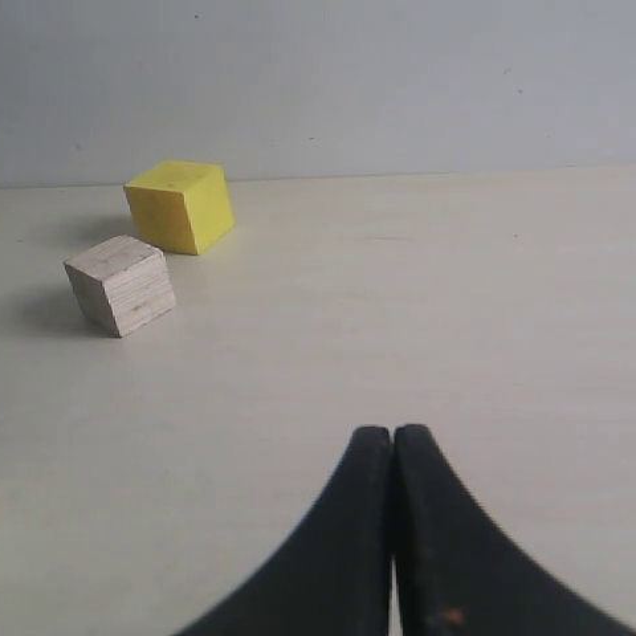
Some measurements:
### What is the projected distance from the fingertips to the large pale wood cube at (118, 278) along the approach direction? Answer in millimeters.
Around 331 millimeters.

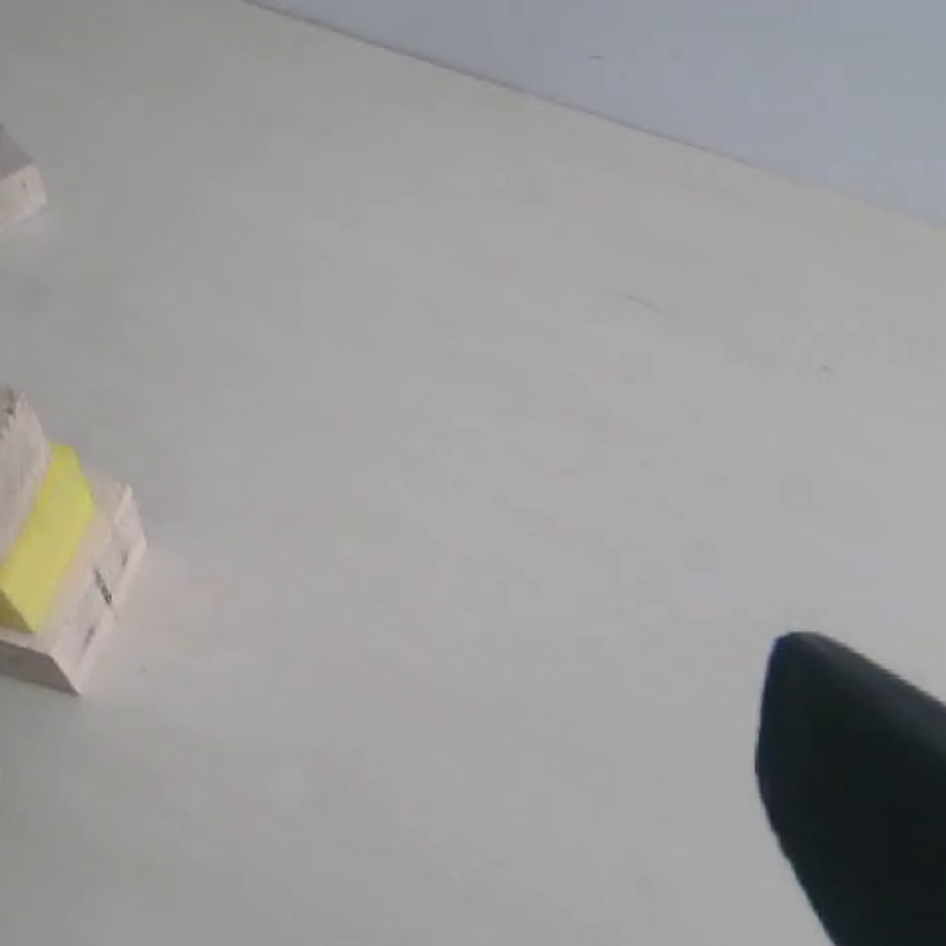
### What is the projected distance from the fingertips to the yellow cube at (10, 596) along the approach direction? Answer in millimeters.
Around 218 millimeters.

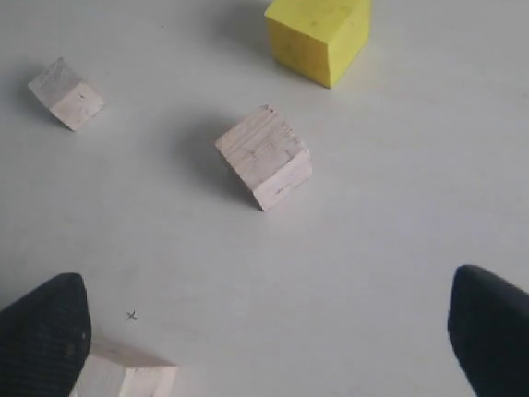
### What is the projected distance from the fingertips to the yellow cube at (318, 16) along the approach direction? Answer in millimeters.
Around 262 millimeters.

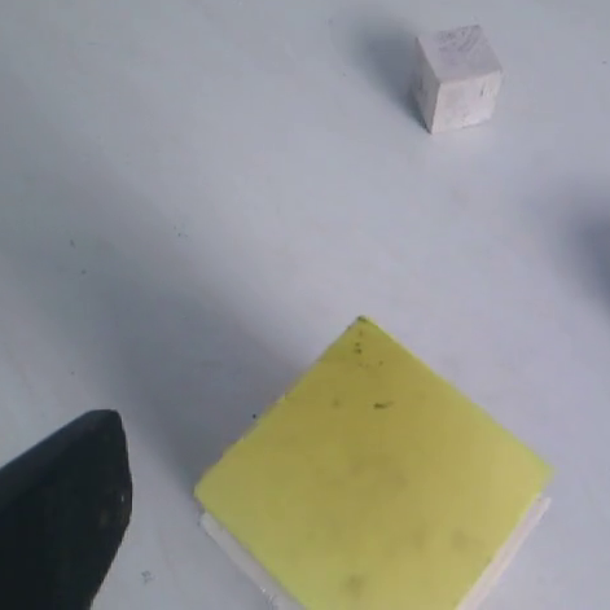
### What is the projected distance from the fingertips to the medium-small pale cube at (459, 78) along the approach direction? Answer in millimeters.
Around 270 millimeters.

